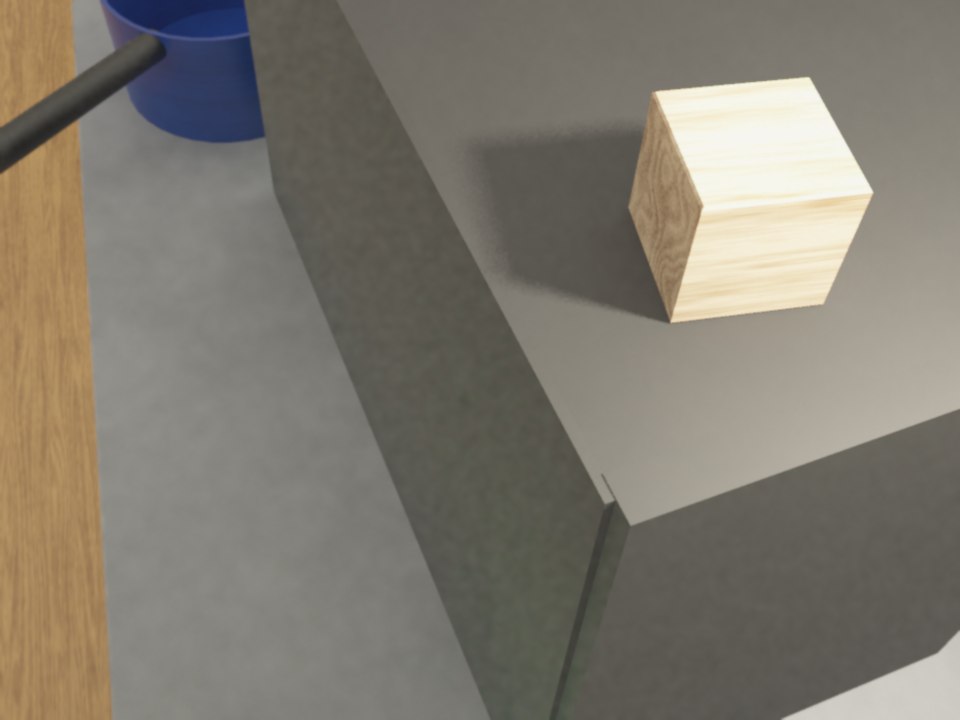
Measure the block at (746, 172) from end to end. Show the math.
Physical size ≈ 7.0 cm
Endpoints: (736, 85), (764, 310)
Apparent size = sqrt((764 - 736)^2 + (310 - 85)^2) = 227 px
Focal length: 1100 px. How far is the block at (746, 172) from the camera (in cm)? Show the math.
Distance from the camera = focal length * physical size / apparent size = 1100 * 7.0 / 227 = 33.9 cm
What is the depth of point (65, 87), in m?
0.699
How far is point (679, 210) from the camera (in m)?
0.327
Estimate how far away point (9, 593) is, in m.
1.527
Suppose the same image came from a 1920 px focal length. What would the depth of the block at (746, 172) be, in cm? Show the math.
Distance from the camera = focal length * physical size / apparent size = 1920 * 7.0 / 227 = 59.2 cm
